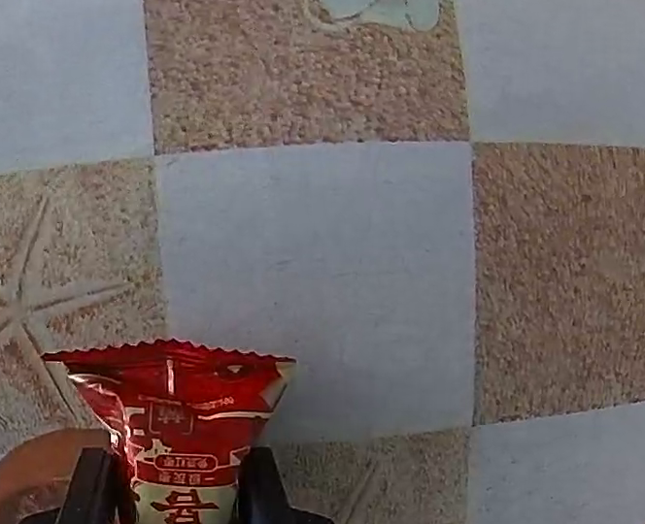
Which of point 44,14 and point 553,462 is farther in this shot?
point 553,462

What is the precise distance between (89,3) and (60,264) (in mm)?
108

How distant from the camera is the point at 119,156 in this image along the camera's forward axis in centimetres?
22.1

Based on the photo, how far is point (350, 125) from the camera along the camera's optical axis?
235 millimetres

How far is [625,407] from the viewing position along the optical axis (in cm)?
26.9

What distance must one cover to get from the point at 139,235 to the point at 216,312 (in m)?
0.04

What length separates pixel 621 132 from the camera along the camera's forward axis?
0.26 meters

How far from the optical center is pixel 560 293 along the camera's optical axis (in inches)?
10.07

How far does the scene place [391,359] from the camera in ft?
0.80

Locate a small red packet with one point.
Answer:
(175, 474)

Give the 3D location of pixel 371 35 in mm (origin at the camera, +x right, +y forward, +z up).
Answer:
(23, 233, 92)

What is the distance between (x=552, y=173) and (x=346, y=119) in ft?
0.31

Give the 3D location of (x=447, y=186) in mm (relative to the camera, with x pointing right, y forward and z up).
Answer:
(52, 243, 31)

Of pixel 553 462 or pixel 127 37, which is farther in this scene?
pixel 553 462

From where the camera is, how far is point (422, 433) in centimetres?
25.1

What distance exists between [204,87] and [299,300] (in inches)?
3.60

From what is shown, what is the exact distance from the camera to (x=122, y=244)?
0.739 feet
